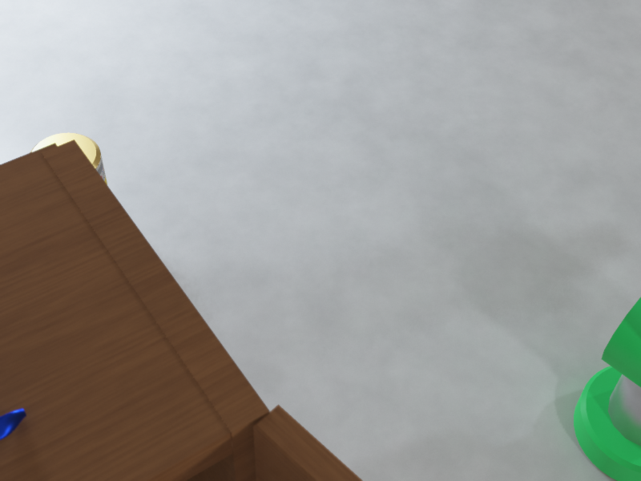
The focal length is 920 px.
What is the true 3D distance from the spot at (566, 395) to the spot at (574, 25)?
0.605 meters
Looking at this photo, what's the depth of the spot at (566, 395)?
0.901 meters
Less than 0.7 meters between the lens and the spot at (91, 252)? Answer yes or no.
yes
How far is the spot at (90, 129) from where the picture was taken?
1.121 meters
How much more remote from the camera is the spot at (574, 25) than the spot at (84, 138)?
0.331 meters
Quick one: depth of the spot at (319, 64)?
1.214 meters
